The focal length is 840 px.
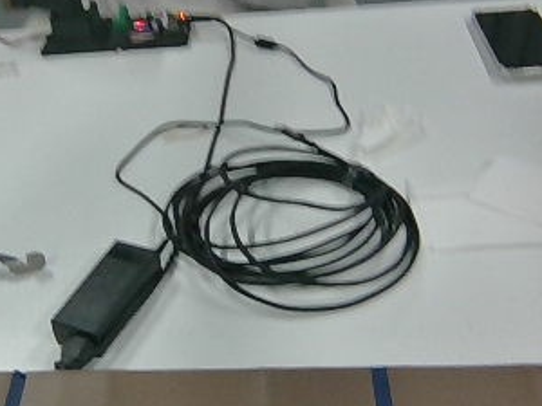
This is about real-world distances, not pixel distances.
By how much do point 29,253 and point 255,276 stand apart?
21.0 cm

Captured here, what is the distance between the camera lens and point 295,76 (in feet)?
3.307

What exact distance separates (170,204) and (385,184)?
20.4 cm

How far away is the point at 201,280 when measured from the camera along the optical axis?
736 mm

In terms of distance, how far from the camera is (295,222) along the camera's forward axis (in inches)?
30.90

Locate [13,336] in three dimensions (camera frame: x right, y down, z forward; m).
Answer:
(-0.215, 0.112, 0.693)

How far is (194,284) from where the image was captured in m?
0.733

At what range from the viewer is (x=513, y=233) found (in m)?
0.764

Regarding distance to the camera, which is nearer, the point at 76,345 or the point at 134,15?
the point at 76,345

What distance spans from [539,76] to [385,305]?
0.400 meters

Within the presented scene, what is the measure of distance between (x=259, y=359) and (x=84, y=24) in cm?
59.7

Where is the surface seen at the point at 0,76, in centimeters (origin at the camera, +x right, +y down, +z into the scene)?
(-34.9, -16.3, 105.4)

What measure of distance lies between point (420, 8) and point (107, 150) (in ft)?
1.583

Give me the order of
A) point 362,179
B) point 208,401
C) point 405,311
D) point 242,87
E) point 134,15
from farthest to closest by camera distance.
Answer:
point 134,15
point 242,87
point 362,179
point 405,311
point 208,401

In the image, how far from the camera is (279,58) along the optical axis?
1042 millimetres

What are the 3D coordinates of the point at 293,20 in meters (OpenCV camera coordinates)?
(0.030, -0.245, 1.128)

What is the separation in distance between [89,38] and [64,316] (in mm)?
524

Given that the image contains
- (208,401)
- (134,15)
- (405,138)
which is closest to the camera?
(208,401)

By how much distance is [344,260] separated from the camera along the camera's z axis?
73.9 cm

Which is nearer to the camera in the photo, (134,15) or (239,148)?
(239,148)

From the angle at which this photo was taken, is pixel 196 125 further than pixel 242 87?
No

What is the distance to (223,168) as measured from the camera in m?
0.838

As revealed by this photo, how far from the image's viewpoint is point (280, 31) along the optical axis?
1.100 m
